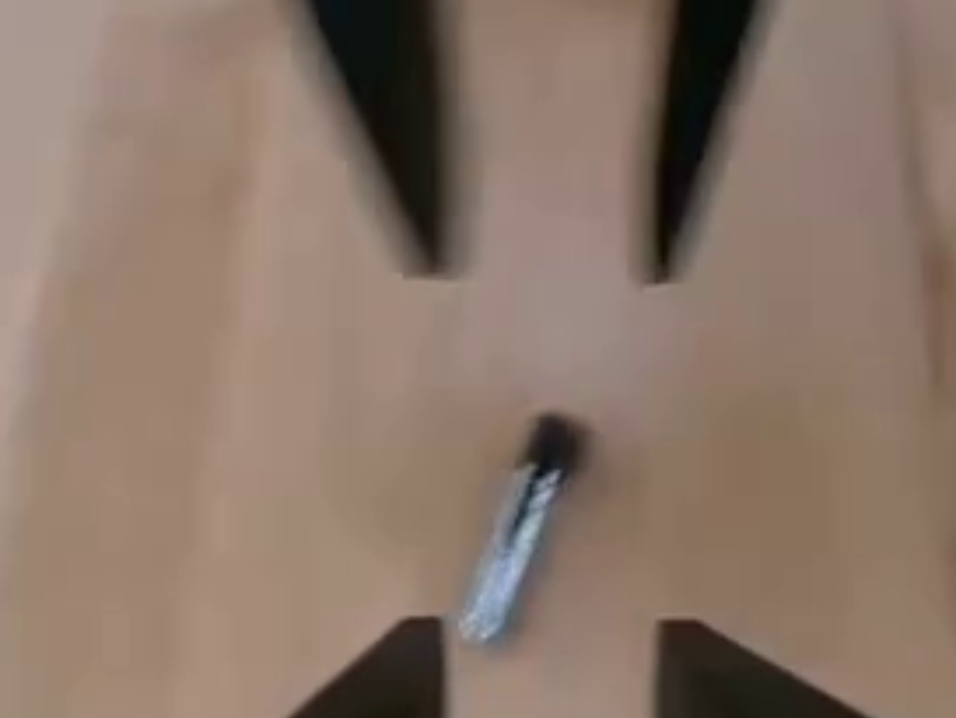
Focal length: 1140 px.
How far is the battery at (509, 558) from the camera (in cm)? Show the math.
Physical span: about 4.6 cm
Edge pixels: (477, 641), (566, 416)
Span in pixels = sqrt((566 - 477)^2 + (641 - 416)^2) = 242 px
Depth = focal length * physical span / span in pixels = 1140 * 4.6 / 242 = 21.7 cm
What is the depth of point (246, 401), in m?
0.24
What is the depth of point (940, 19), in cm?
23.4
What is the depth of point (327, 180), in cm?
25.7
